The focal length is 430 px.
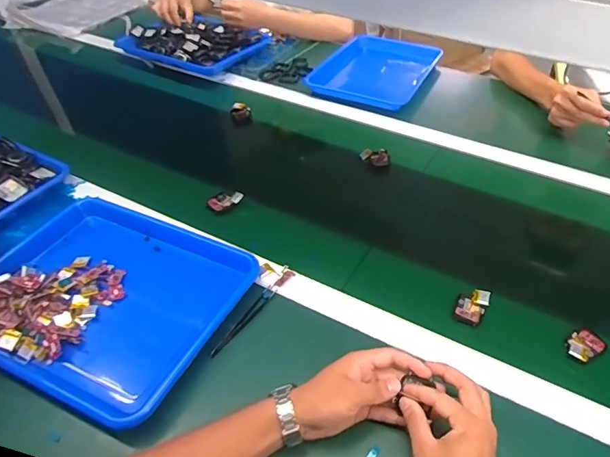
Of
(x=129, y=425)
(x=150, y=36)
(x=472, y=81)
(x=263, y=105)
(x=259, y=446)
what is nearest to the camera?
(x=259, y=446)

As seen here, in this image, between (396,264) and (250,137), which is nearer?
(396,264)

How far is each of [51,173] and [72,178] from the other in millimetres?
29

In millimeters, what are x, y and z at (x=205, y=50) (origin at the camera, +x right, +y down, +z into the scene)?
(-228, -423, 1070)

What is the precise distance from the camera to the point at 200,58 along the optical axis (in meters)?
1.057

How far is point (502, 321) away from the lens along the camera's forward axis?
52.5 cm

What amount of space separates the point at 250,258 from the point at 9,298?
28.7cm

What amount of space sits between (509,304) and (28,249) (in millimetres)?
664

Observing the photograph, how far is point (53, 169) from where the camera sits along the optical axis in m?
0.781

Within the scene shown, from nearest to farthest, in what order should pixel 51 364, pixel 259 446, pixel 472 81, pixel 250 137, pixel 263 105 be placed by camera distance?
1. pixel 259 446
2. pixel 51 364
3. pixel 472 81
4. pixel 263 105
5. pixel 250 137

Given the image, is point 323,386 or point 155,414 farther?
point 155,414

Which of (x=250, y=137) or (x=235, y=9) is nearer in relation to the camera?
(x=235, y=9)

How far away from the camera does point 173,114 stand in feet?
5.708

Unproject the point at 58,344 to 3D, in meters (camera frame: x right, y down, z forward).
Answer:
(-0.280, 0.134, 0.553)

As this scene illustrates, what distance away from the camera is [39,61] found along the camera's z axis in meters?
1.371

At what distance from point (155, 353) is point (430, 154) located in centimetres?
56.0

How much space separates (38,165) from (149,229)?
244 millimetres

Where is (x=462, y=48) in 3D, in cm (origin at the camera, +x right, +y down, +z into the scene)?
(85.6, -97.9, 224.8)

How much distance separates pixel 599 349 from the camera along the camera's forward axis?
1.587 feet

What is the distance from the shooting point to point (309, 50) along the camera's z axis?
1.106 m

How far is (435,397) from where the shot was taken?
1.329 feet

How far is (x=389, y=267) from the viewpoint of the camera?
0.607 m

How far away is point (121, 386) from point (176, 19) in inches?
38.50
